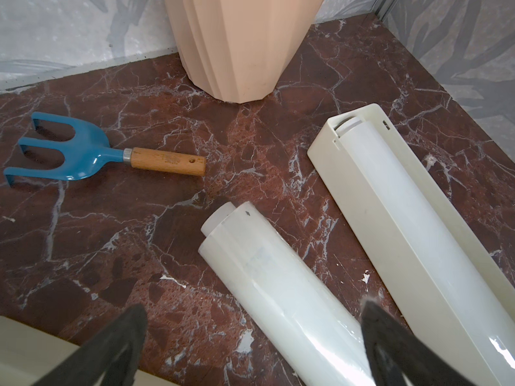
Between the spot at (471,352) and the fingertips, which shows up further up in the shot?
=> In the shot, the fingertips appear further up.
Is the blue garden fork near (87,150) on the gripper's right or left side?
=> Going by the photo, left.
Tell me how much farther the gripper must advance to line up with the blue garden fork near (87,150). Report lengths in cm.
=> About 16.1 cm.
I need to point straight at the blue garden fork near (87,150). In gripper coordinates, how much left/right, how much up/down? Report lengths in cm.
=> Shift 17.5 cm left and 2.1 cm up.
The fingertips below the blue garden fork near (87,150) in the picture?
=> Yes.
